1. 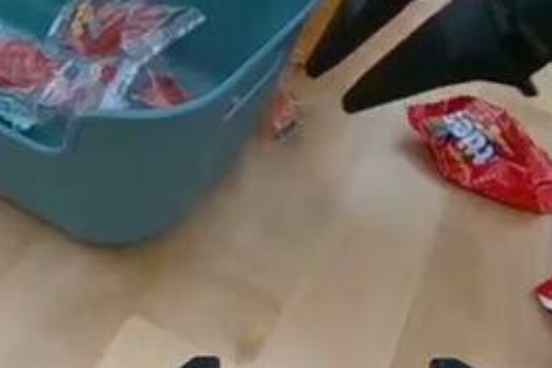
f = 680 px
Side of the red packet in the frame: right.
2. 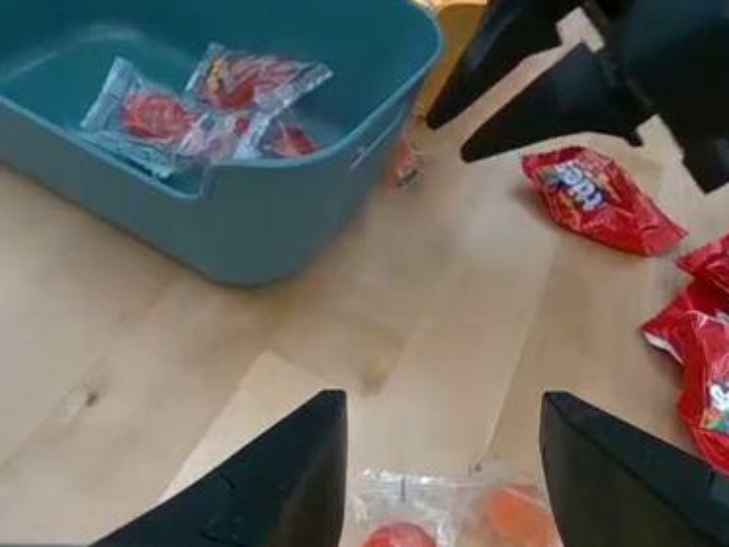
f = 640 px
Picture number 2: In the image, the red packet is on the right.
